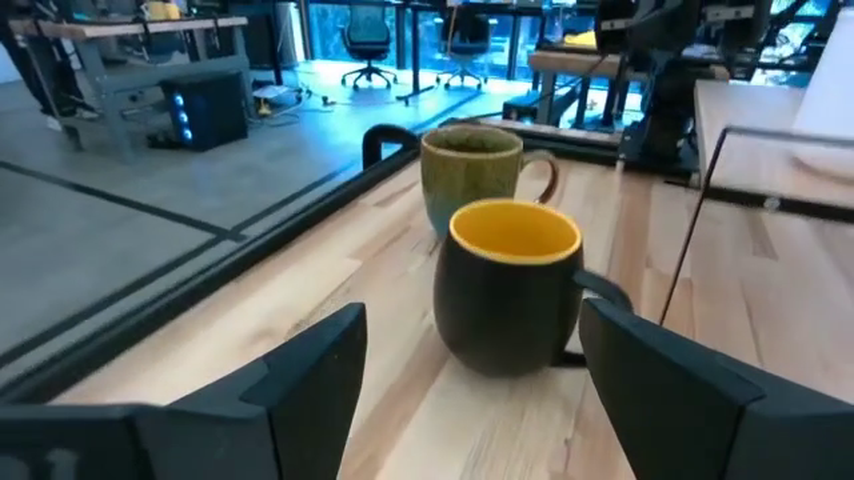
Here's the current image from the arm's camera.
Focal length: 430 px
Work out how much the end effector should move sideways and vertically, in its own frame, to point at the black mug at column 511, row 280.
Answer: Right by 38 millimeters, down by 55 millimeters.
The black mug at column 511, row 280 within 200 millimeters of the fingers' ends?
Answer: Yes.
